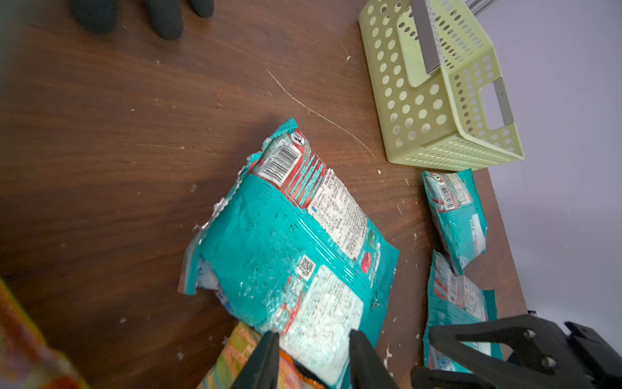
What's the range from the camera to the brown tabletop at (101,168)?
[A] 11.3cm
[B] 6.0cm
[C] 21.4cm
[A] 11.3cm
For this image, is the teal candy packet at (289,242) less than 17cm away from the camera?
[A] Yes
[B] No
[A] Yes
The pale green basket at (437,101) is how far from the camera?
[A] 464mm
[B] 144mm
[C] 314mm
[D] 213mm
[D] 213mm
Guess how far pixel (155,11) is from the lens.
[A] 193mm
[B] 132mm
[B] 132mm
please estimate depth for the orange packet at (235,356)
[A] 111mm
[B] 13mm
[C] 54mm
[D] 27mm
[A] 111mm
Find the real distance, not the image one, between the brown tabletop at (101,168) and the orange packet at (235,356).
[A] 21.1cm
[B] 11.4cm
[B] 11.4cm
